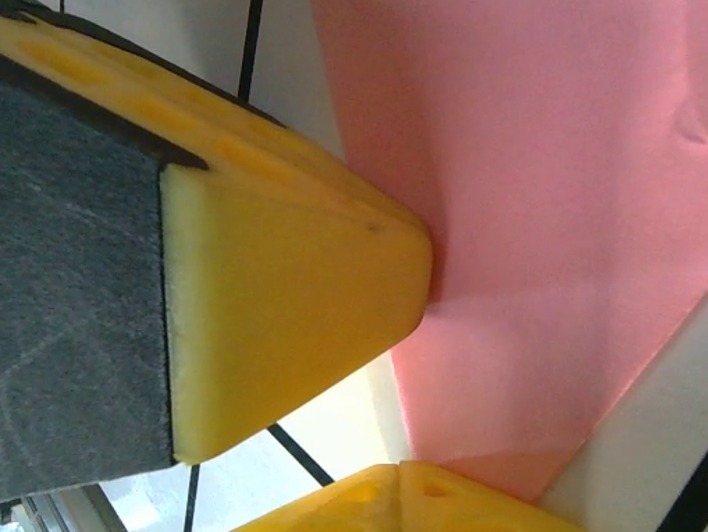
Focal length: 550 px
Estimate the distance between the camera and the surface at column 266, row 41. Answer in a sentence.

The camera is separated from the surface at column 266, row 41 by 0.106 m.

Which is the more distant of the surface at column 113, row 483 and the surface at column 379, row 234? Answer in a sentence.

Checking the surface at column 113, row 483 against the surface at column 379, row 234, the farther from the camera turns out to be the surface at column 113, row 483.

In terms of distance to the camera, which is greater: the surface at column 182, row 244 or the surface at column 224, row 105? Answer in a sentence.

Out of the surface at column 182, row 244 and the surface at column 224, row 105, the one further from the camera is the surface at column 224, row 105.

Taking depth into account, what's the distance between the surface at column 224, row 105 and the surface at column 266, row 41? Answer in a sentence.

The surface at column 224, row 105 and the surface at column 266, row 41 are 0.023 m apart.

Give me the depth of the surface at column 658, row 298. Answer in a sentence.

In this image, the depth of the surface at column 658, row 298 is roughly 0.061 m.

